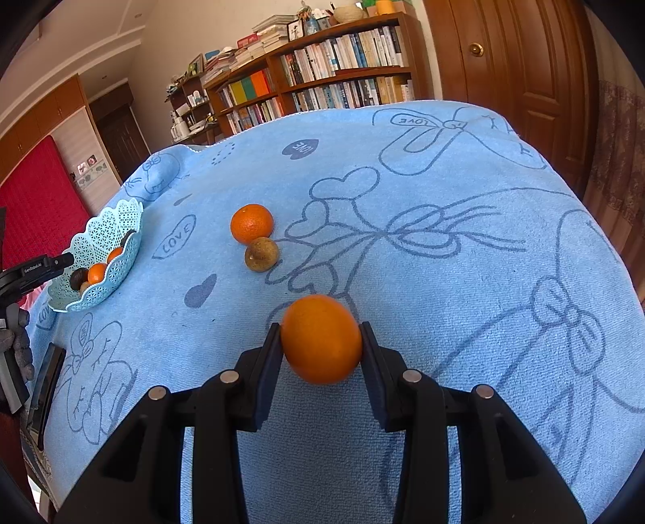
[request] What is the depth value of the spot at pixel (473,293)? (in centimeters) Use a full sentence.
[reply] Looking through the camera, the spot at pixel (473,293) is about 13.2 centimeters away.
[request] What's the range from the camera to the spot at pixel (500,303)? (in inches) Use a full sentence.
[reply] The z-distance from the camera to the spot at pixel (500,303) is 4.8 inches.
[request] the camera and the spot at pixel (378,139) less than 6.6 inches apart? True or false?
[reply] False
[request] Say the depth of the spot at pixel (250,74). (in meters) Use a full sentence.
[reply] In camera coordinates, the spot at pixel (250,74) has a depth of 1.307 meters.
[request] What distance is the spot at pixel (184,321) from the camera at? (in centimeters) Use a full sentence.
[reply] Along the camera's viewing axis, the spot at pixel (184,321) is 17.9 centimeters out.
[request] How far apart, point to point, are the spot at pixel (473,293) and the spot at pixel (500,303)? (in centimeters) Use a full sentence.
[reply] The distance from the spot at pixel (473,293) to the spot at pixel (500,303) is 2.0 centimeters.
